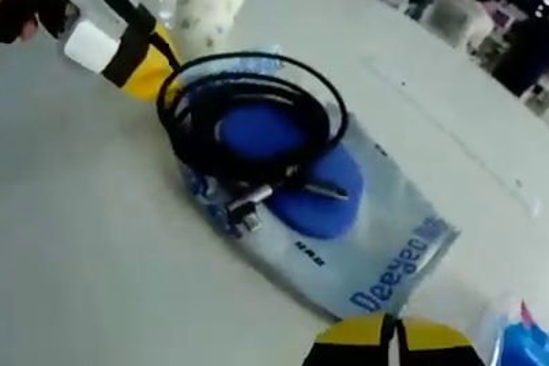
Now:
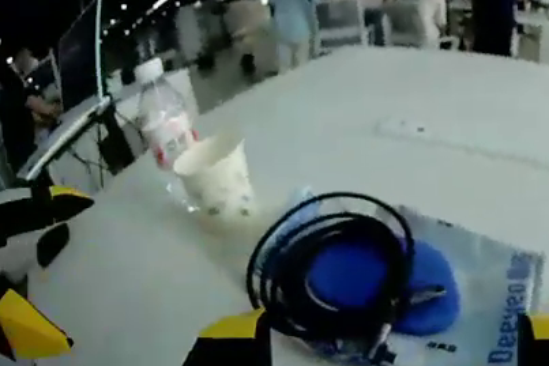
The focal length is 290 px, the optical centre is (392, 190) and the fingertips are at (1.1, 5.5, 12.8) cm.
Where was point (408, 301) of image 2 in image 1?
[303, 184]
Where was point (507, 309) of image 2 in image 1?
[397, 260]
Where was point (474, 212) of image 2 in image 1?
[414, 167]
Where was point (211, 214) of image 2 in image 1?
[182, 27]
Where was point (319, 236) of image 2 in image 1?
[261, 92]
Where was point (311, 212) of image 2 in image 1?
[266, 68]
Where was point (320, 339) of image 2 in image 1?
[192, 168]
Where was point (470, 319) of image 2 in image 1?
[354, 247]
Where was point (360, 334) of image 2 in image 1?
[234, 184]
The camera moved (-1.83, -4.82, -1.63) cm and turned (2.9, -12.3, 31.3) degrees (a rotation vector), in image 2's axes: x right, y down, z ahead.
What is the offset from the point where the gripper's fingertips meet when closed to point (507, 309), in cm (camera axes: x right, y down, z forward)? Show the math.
Same point in image 1: (397, 260)
Lens distortion: too large to triangulate
Depth by eye ~ 16.1 cm
Right of the camera ~ 7.2 cm
Down from the camera ~ 7.5 cm
From the fingertips = (right, down, depth) - fingertips = (7.2, 7.5, 16.1) - (1.1, 5.5, 12.8) = (6.1, 2.0, 3.3) cm
Would closing now pinch that exact spot? no
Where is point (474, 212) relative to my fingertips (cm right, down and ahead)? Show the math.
Same point in image 1: (414, 167)
Lens distortion: small
Corrected for the turn = (414, 167) rotated by (-2.9, 12.3, -31.3) degrees = (463, 155)
Parallax in y = 155 - 212 = -57 px
Pixels from centre = 155 - 190 = -35 px
Depth = (focal length * move down - pixels from centre * move ahead) / parallax = (290 * (-4.82) - (-35) * (-1.63)) / (-57) = (-1397.8 - 57.05) / (-57) = -1454.85 / (-57) = 25.5 cm
Right of the camera ~ 7.5 cm
Down from the camera ~ 2.0 cm
From the fingertips = (right, down, depth) - fingertips = (7.5, 2.0, 25.5) - (1.1, 5.5, 12.8) = (6.4, -3.5, 12.7) cm
Would closing now pinch that exact spot? no
